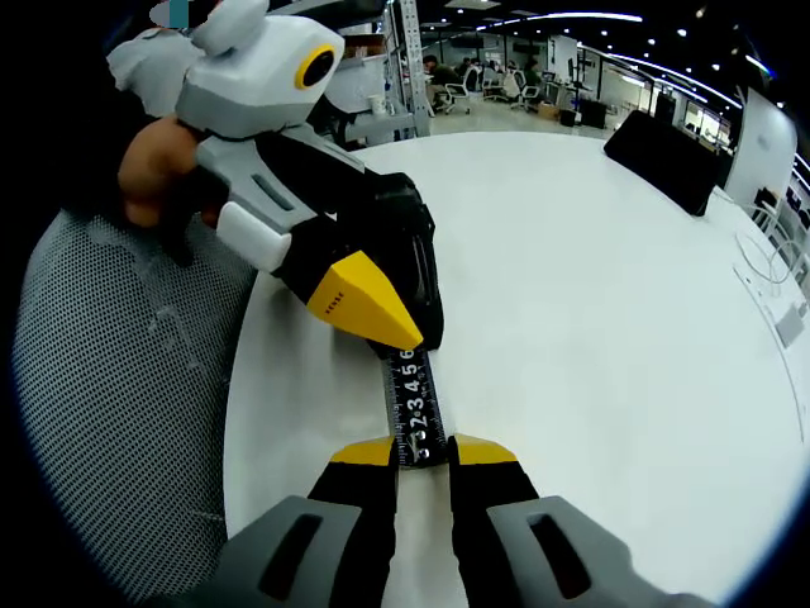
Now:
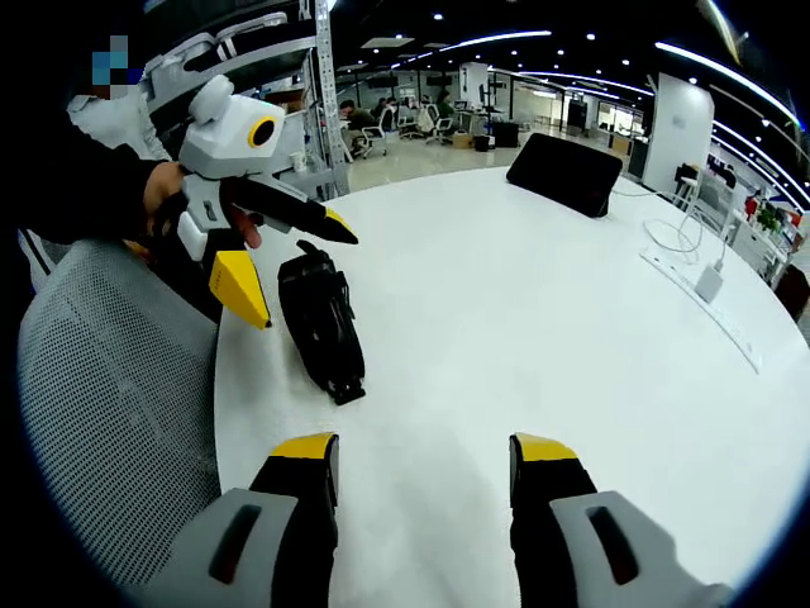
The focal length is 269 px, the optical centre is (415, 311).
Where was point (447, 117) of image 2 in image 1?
[534, 85]
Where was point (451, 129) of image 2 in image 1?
[537, 98]
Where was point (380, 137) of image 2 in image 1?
[463, 95]
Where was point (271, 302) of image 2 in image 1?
hidden
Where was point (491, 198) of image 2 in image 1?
[586, 169]
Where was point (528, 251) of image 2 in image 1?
[631, 232]
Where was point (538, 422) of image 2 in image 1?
[623, 448]
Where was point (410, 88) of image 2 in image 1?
[496, 52]
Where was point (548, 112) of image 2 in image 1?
[636, 100]
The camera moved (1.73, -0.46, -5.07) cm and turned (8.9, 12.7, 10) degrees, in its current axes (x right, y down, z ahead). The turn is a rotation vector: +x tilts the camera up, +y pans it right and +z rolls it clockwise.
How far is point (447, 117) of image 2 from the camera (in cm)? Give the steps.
Same point in image 1: (534, 85)
Lens distortion: too large to triangulate
Depth by eye ≈ 387.7 cm
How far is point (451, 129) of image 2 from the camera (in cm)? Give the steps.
Same point in image 1: (537, 98)
Lens distortion: too large to triangulate
Depth by eye ≈ 394.2 cm
